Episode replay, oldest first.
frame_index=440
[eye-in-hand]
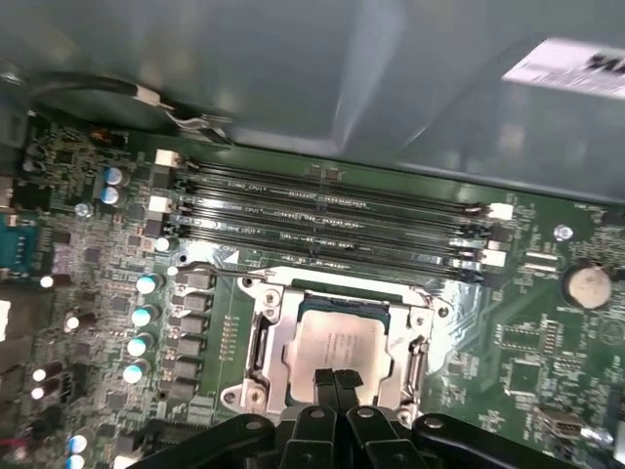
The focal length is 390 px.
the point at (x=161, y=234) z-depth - 0.166 m.
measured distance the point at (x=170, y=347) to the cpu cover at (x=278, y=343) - 0.053 m.
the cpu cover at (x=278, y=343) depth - 0.177 m.
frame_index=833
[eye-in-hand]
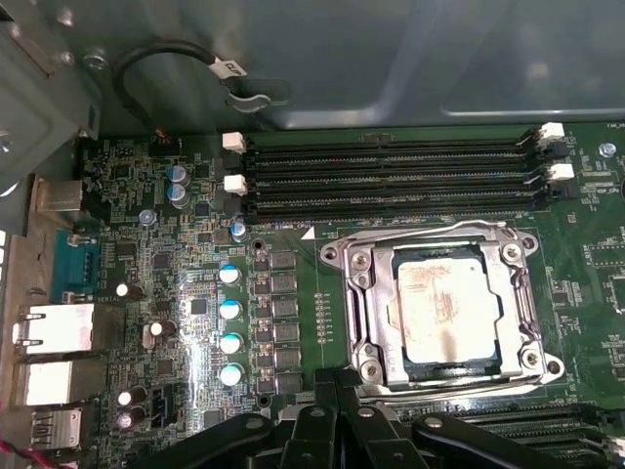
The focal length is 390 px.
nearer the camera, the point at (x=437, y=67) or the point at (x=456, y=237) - The point at (x=437, y=67).
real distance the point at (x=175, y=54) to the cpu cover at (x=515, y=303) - 0.170 m.
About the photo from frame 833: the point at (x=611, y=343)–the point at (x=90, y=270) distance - 0.233 m.
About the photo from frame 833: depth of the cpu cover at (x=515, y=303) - 0.169 m.
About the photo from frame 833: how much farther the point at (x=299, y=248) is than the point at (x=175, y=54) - 0.040 m.
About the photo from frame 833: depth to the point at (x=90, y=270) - 0.166 m.
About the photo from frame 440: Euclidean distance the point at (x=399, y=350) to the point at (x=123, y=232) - 0.141 m.
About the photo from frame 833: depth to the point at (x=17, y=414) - 0.132 m.
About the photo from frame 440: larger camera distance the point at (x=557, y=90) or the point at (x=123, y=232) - The point at (x=123, y=232).
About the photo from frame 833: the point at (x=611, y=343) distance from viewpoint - 0.173 m.
